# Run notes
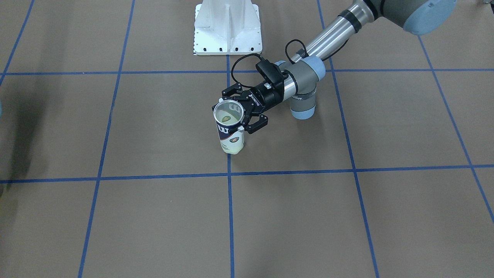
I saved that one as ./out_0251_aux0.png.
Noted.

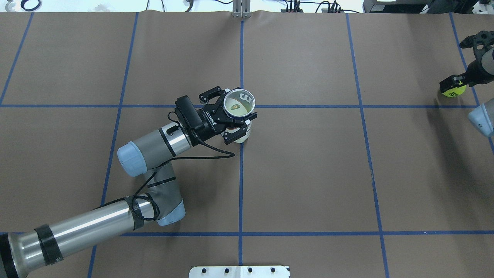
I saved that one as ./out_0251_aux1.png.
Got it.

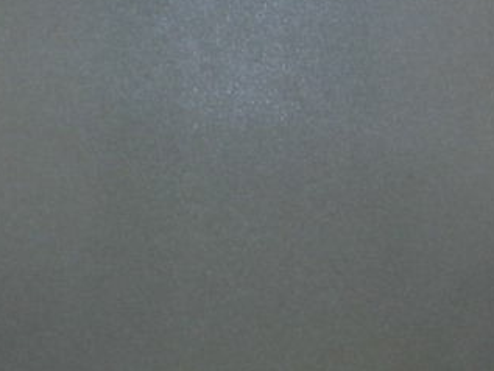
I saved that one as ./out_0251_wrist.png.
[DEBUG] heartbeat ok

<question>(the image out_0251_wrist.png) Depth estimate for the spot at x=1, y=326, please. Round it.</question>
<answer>Roughly 18 centimeters.</answer>
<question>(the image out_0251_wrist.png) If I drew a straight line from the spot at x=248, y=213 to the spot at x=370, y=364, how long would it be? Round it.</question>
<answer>Roughly 5 centimeters.</answer>
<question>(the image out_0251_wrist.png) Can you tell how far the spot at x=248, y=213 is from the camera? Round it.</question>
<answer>Roughly 19 centimeters.</answer>
